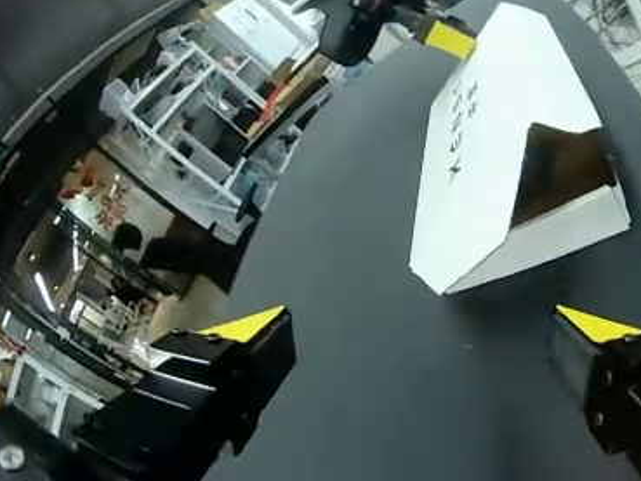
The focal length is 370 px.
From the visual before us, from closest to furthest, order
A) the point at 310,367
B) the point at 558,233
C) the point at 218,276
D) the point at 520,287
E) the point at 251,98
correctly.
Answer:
the point at 558,233, the point at 520,287, the point at 310,367, the point at 218,276, the point at 251,98

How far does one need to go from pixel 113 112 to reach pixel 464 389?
11.086 ft

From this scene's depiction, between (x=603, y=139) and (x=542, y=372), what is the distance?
0.576 feet

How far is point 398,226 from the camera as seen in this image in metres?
0.37

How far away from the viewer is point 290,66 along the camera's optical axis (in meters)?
2.02

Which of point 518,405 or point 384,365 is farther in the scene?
point 384,365

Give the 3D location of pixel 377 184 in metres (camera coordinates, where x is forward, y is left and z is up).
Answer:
(0.456, -0.072, 0.070)

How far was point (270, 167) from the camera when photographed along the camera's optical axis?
210.3 cm

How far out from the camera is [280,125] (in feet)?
5.66

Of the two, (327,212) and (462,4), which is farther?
(462,4)

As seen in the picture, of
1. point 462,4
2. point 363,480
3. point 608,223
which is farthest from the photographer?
point 462,4

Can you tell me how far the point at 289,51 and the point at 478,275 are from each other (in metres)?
4.26

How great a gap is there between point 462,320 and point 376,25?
0.860ft

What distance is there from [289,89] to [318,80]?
0.614 feet

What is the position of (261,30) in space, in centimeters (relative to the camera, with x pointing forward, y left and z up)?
(366.5, 80.2, 231.4)

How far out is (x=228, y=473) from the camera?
1.269ft

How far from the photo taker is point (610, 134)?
196 mm

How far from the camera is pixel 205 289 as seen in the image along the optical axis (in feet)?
12.73

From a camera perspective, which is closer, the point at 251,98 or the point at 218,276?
the point at 218,276

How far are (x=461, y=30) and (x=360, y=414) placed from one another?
13.24 inches

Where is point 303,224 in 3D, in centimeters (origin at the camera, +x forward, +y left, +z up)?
(58.5, 2.8, 2.4)

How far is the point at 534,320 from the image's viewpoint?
193 millimetres

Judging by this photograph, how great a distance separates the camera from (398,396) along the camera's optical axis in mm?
253
